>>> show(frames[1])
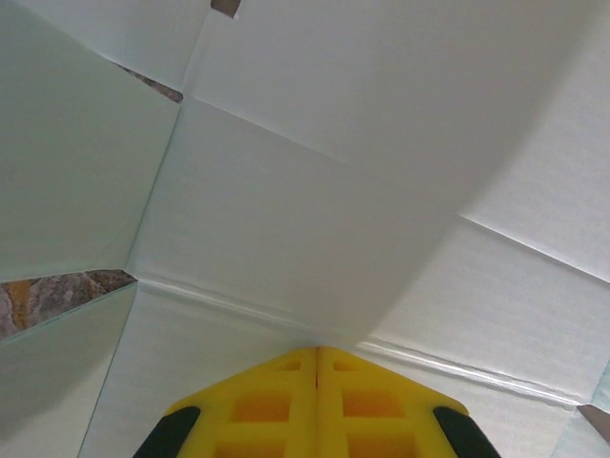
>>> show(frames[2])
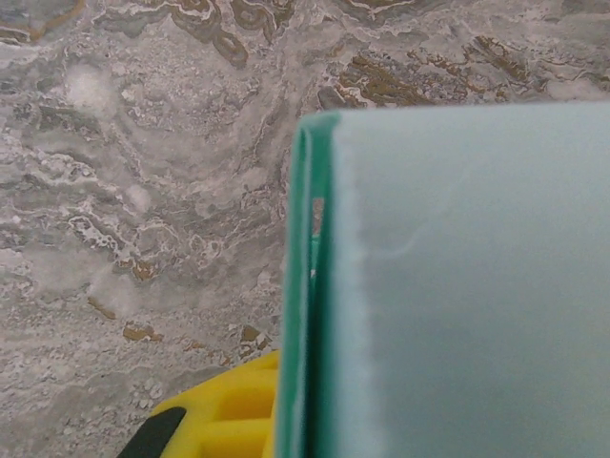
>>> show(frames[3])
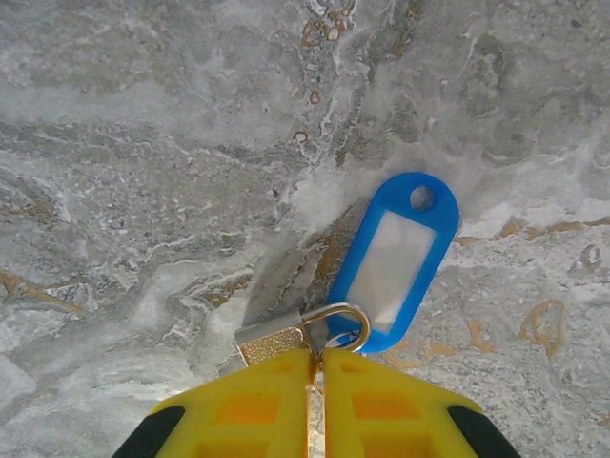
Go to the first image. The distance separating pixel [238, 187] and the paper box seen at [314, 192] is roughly 1.8 cm.
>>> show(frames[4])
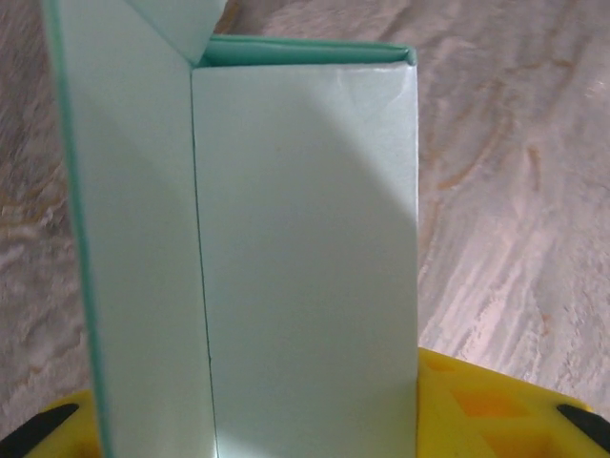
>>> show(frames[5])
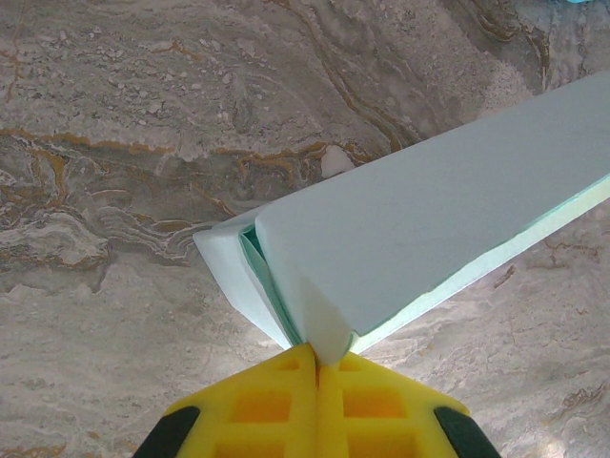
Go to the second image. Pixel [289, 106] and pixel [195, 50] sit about 4.4 cm from each other.
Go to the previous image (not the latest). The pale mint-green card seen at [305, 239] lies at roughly 6.9 cm from the camera.
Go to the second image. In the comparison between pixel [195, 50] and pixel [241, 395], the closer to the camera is pixel [241, 395].
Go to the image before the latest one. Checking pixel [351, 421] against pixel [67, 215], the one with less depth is pixel [351, 421].
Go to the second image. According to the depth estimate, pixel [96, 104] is 13.6 cm from the camera.
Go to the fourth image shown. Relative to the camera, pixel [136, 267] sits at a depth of 4.9 cm.
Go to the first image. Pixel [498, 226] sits 10.3 cm from the camera.
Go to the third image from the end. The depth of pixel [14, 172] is 8.7 cm.
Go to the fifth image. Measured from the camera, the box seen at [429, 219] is 8.3 cm away.
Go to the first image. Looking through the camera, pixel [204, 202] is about 8.2 cm away.
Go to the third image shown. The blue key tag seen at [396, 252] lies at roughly 9.7 cm from the camera.
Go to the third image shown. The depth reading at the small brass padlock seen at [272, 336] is 9.6 cm.
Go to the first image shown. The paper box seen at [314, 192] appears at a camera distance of 8.8 cm.
